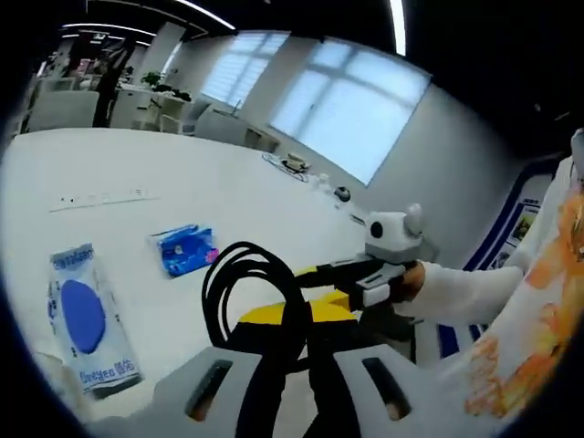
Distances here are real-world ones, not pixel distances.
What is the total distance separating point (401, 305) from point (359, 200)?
207.6 cm

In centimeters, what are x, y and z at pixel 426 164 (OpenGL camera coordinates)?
(147.6, 60.2, -178.7)

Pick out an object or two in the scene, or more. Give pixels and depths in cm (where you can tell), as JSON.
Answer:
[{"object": "white table", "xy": [137, 173], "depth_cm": 41.5}, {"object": "coiled black cable", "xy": [251, 297]}, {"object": "blue pouch", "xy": [185, 248], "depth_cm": 32.6}]

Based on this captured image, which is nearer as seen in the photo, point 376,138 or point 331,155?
point 376,138

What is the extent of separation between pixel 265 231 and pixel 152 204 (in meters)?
0.329

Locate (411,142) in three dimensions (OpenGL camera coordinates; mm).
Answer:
(1325, 863, -1827)

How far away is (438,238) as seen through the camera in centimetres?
182.2

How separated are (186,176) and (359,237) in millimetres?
862

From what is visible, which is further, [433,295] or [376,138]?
[376,138]

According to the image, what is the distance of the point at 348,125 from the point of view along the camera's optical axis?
2139mm

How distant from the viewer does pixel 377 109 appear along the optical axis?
1943mm

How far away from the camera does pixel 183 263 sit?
0.304 m

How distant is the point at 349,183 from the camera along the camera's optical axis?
7.335ft

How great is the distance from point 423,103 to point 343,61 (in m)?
1.229

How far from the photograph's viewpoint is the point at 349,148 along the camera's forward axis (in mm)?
2181

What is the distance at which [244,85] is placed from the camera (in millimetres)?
2699

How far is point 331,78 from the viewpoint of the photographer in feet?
6.883

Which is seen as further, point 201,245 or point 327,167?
point 327,167
